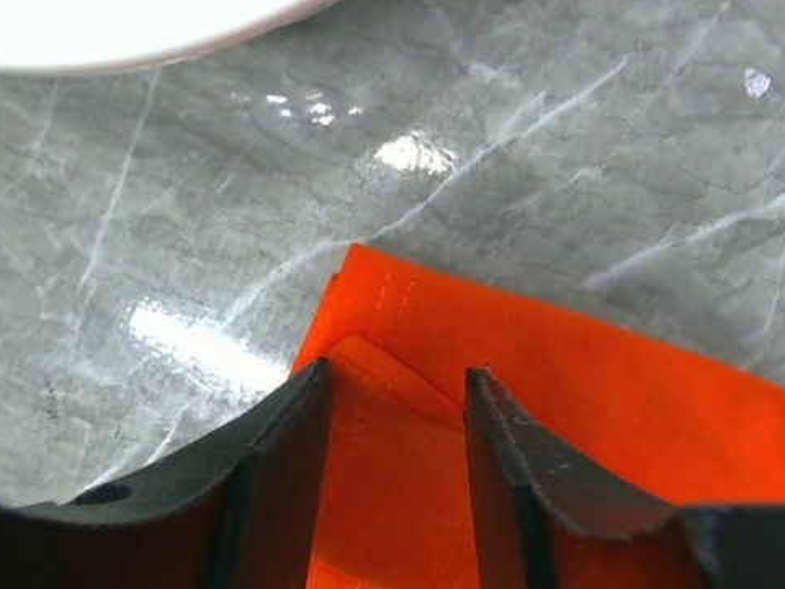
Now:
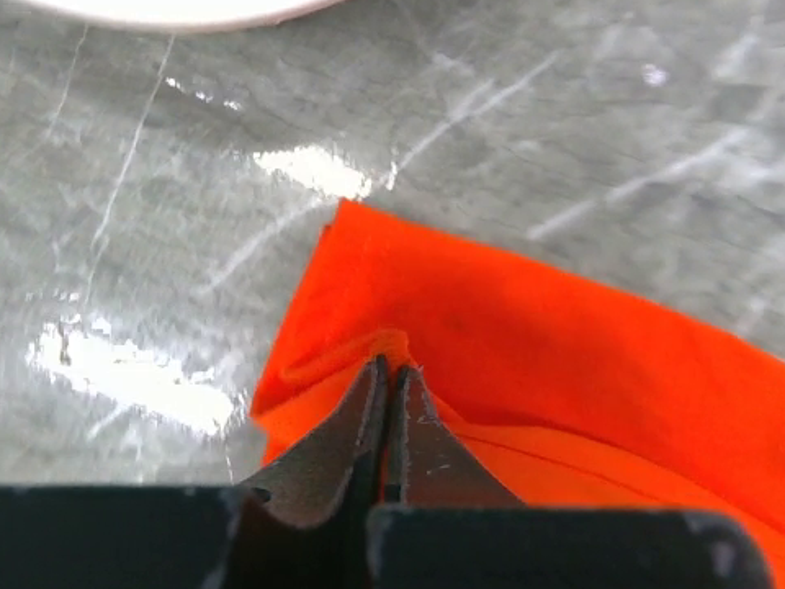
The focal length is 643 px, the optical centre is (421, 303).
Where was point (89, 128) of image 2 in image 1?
[73, 159]
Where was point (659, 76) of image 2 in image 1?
[764, 83]
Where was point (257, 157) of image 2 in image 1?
[260, 191]
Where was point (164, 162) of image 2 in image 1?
[155, 198]
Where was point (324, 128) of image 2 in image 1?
[338, 155]
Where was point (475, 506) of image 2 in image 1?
on the gripper
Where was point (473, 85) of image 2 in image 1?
[519, 101]
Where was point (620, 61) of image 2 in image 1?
[711, 66]
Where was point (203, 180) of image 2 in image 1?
[199, 218]
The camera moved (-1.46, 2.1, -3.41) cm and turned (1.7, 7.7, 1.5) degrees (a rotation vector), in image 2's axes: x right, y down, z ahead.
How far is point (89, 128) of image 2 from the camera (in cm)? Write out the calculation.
In image 1: (73, 159)
Lens distortion: small
With the camera's turn undone = (73, 159) rotated by (-1.7, -7.7, -1.5) degrees = (-49, 178)
Parallax in x = -49 - 89 = -138 px
Pixels from centre = -49 - 421 = -470 px
Depth = (focal length × move right - pixels from centre × move ahead) / parallax = (643 × (-1.46) - (-470) × (-3.41)) / (-138) = (-938.78 - 1602.7) / (-138) = -2541.48 / (-138) = 18.4 cm
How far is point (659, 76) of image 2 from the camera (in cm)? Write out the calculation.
In image 1: (764, 83)
Lens distortion: small
With the camera's turn undone = (764, 83) rotated by (-1.7, -7.7, -1.5) degrees = (652, 109)
Parallax in y = 109 - 76 = 33 px
Pixels from centre = 109 - 303 = -194 px
Depth = (focal length × move down - pixels from centre × move ahead) / parallax = (643 × 2.1 - (-194) × (-3.41)) / 33 = (1350.3 - 661.54) / 33 = 688.76 / 33 = 20.9 cm
